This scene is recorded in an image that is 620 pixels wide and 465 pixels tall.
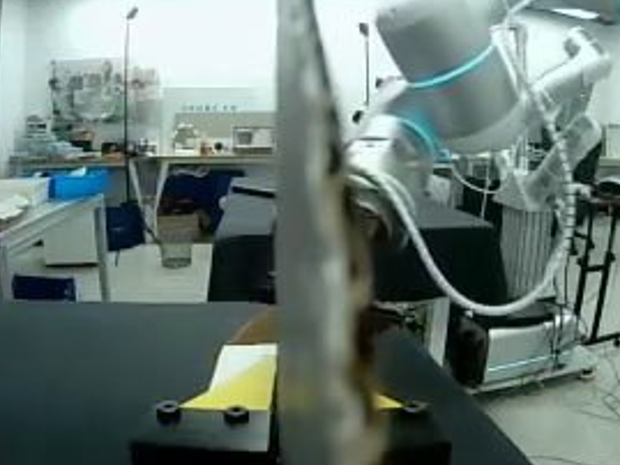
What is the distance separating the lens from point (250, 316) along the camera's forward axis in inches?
26.25

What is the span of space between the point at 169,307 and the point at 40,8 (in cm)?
473.1

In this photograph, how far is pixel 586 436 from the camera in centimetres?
136.8

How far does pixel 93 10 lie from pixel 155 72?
0.954 m

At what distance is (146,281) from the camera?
308.1cm

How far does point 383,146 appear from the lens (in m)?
0.482

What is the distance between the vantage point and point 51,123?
13.409ft

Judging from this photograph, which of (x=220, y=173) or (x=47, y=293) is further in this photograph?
(x=220, y=173)

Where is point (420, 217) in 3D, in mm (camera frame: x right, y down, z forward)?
(310, -39, 1334)

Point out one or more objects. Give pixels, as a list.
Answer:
- cardboard (319, 201)

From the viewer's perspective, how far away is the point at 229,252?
1131mm

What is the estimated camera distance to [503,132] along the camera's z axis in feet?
1.516

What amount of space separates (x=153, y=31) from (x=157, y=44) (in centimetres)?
15.3

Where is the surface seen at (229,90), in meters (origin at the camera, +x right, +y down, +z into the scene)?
(-0.761, -1.339, 4.414)

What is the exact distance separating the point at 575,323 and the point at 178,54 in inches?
159.52

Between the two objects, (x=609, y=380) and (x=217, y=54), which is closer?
(x=609, y=380)

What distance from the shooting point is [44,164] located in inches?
151.54

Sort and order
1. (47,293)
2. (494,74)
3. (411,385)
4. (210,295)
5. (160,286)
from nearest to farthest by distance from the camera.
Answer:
(494,74), (411,385), (210,295), (47,293), (160,286)
